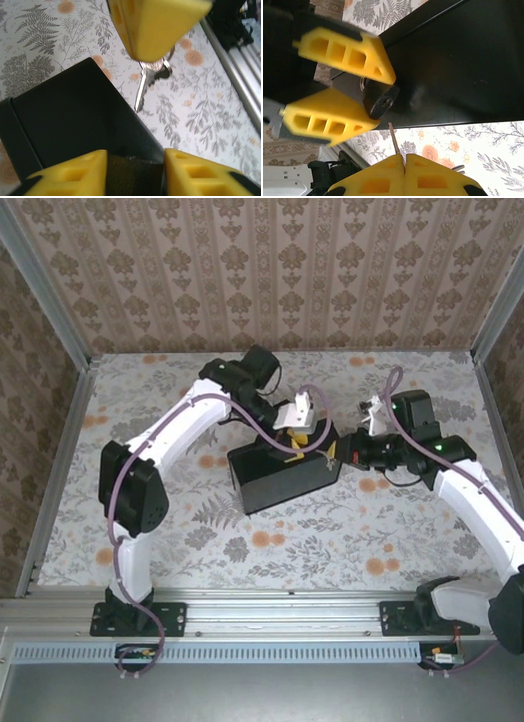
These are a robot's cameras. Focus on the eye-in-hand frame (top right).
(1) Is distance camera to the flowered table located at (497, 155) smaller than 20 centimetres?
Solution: no
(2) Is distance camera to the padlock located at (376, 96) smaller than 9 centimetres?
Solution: no
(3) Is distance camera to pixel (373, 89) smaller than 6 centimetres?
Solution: no
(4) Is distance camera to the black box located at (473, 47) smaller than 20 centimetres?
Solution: yes
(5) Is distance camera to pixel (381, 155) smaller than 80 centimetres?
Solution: yes
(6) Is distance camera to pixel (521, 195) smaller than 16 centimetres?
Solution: no
